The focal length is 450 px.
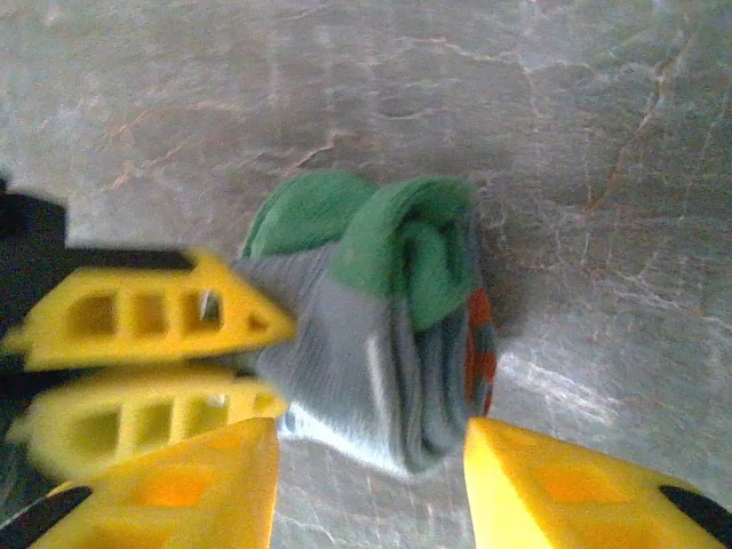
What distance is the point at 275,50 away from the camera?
14.0 cm

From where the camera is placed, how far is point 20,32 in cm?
19.6

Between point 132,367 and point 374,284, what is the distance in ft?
0.21

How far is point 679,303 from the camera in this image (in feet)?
0.36

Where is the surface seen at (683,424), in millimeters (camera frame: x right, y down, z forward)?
(84, 41, 119)

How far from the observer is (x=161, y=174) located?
0.600ft

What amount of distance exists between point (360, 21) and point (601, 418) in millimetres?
132

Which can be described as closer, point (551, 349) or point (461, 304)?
point (461, 304)

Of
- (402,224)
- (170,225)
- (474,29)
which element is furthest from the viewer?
(170,225)

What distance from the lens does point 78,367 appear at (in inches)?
4.02

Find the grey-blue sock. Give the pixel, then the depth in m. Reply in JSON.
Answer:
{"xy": [383, 326], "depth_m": 0.090}

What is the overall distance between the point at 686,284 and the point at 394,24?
10.0cm

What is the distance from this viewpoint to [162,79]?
16.6cm

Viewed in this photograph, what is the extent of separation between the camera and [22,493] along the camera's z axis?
3.62 inches

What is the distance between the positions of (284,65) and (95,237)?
144 mm

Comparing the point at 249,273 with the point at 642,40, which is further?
the point at 249,273

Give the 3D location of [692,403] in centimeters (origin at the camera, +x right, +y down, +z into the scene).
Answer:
(8.4, 3.5, 11.6)

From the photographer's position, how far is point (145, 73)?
0.554ft
